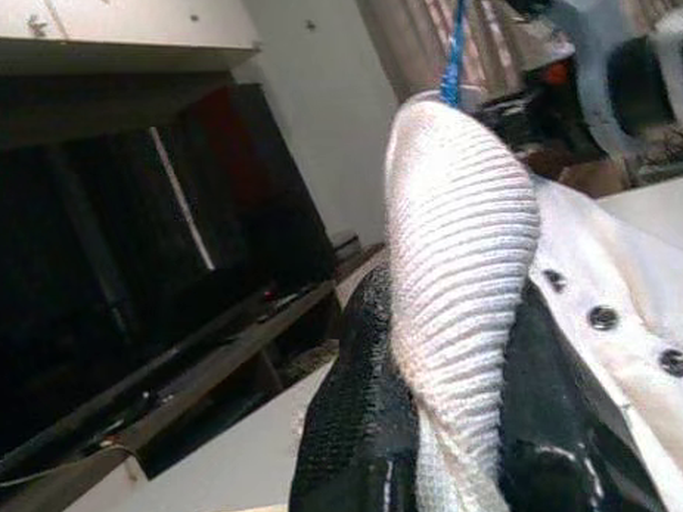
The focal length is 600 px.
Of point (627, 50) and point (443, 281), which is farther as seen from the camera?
point (627, 50)

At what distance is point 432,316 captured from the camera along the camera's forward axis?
62 millimetres

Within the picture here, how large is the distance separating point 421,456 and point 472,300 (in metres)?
0.016

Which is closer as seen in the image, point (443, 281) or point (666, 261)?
point (443, 281)

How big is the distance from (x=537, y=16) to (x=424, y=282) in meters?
0.259

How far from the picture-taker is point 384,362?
62 mm

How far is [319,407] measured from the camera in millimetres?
65

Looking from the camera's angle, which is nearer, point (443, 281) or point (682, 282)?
point (443, 281)

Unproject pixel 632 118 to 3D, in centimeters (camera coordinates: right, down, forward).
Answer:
(13.9, -6.6, 27.6)

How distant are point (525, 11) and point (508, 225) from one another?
0.253 m

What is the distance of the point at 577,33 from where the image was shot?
0.268 meters

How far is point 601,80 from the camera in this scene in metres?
0.276

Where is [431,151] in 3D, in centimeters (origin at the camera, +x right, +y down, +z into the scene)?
(1.1, -1.3, 7.4)

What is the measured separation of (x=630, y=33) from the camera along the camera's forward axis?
280 mm

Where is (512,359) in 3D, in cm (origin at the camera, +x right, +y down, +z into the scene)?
(1.7, 1.0, 6.0)

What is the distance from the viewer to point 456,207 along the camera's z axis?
6.7 centimetres

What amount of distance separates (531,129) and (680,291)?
0.120m

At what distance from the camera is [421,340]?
0.202ft

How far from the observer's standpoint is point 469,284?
6.3 centimetres

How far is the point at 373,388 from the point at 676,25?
0.272 metres

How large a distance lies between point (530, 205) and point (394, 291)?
1.9 centimetres
